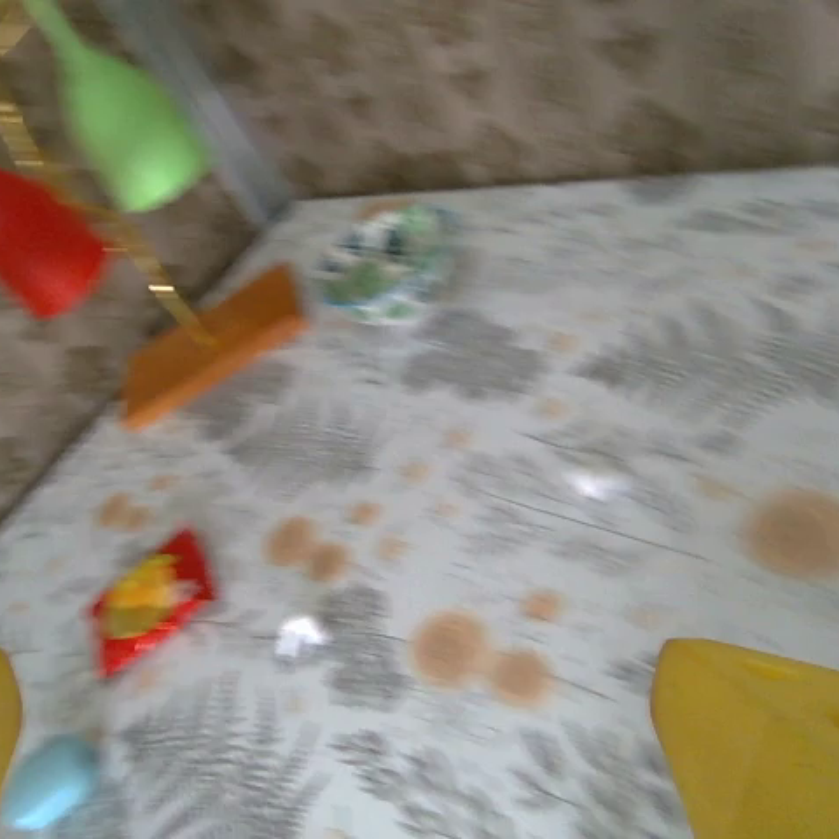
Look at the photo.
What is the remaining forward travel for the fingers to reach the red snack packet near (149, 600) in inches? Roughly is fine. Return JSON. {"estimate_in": 12}
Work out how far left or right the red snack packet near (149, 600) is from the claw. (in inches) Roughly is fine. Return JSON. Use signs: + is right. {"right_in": -5}
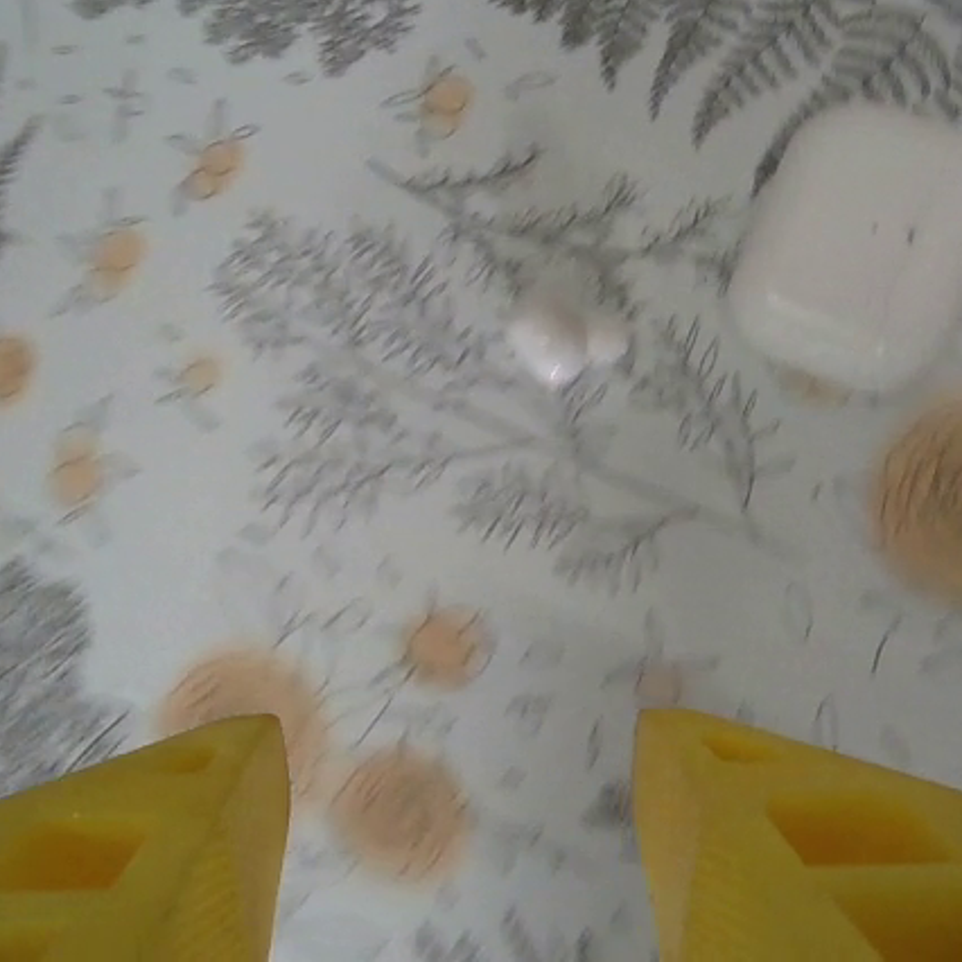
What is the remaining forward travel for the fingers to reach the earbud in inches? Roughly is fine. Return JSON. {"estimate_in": 5}
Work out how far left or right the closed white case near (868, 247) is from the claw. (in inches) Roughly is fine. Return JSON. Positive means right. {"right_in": 3}
